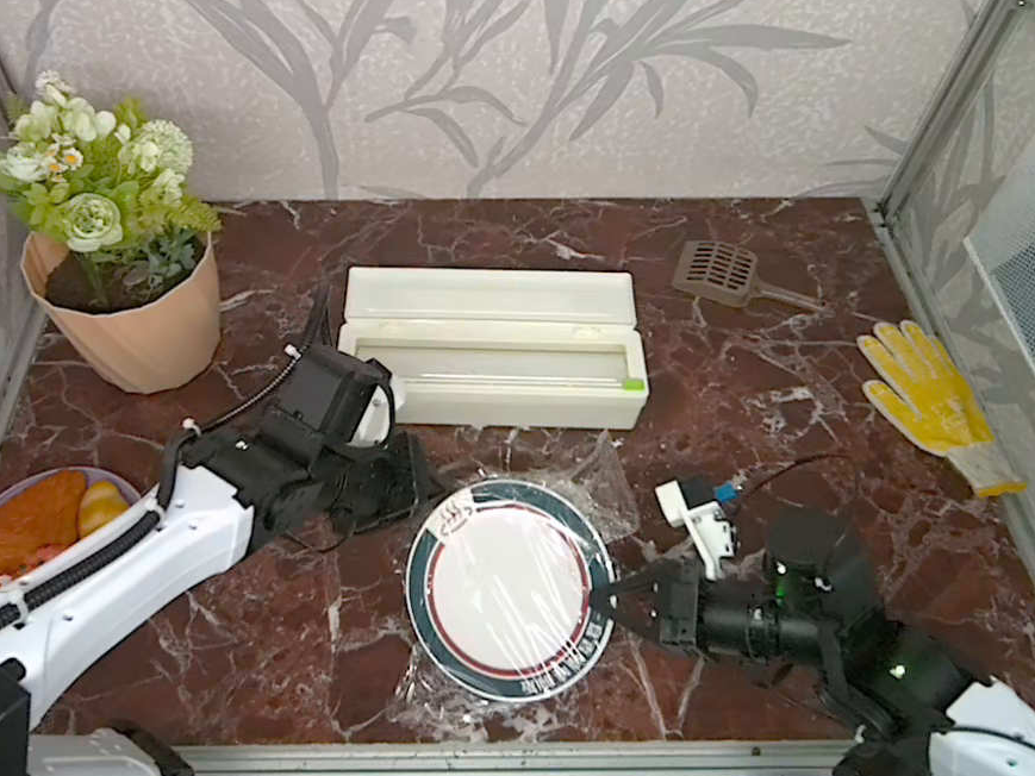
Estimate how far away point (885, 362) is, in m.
1.071
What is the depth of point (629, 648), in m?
0.853
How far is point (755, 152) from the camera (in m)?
1.223
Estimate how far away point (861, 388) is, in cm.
103.9
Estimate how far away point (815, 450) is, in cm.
99.2
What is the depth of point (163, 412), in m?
1.025
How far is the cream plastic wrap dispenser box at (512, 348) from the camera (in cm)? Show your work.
Edges: (375, 348), (649, 348)
Physical size ≈ 30.8 cm
Size in the image = 649 - 375 = 274 px
Focal length ≈ 880 px
Distance from the camera = focal length · physical size / size in the image = 880 · 30.8 / 274 = 98.9 cm
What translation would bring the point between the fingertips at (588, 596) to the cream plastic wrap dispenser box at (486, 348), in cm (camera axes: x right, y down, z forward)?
-7.6, -19.8, 21.8
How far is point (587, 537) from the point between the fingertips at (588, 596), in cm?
4.9
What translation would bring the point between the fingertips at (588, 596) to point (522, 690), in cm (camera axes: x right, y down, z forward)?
-6.1, 6.2, -4.0
